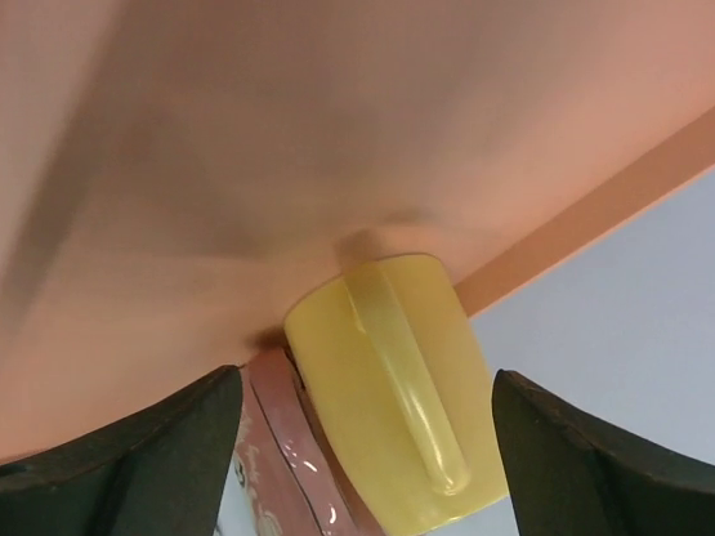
Q1. If the jaws kept going straight ahead, would they pass within 2 cm of the yellow mug at (392, 388)? (yes/no)
A1. no

Q2. Which way is the pink mug at (316, 517), left or right of the gripper jaws?
A2. left

Q3. Follow the gripper's pointing line: does it get within 3 cm of the salmon tray at (226, 155)? (yes/no)
A3. no

Q4. Could you estimate how far the salmon tray at (226, 155) is from the camera in cm? Leave out the unit.
A4. 11.7

